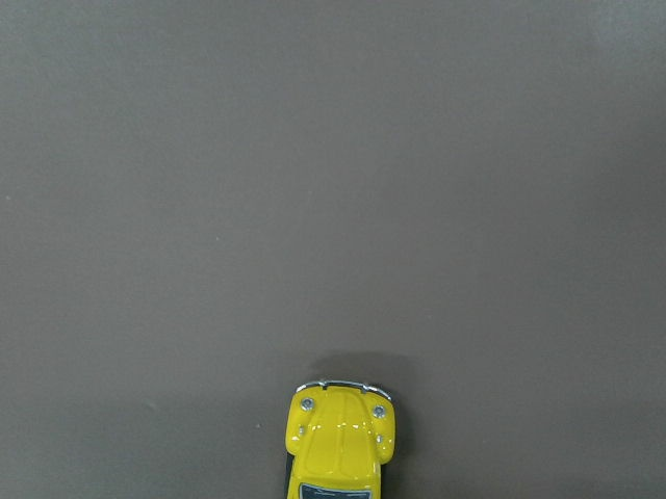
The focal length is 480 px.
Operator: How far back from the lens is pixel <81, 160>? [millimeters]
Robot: 220 mm.
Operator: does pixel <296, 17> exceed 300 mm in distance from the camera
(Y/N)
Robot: N.
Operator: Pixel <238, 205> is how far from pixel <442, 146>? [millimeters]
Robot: 96 mm.
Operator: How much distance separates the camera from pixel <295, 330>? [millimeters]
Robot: 230 mm.
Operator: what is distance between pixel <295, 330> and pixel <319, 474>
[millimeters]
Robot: 64 mm.
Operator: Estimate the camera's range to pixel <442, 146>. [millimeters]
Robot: 217 mm.
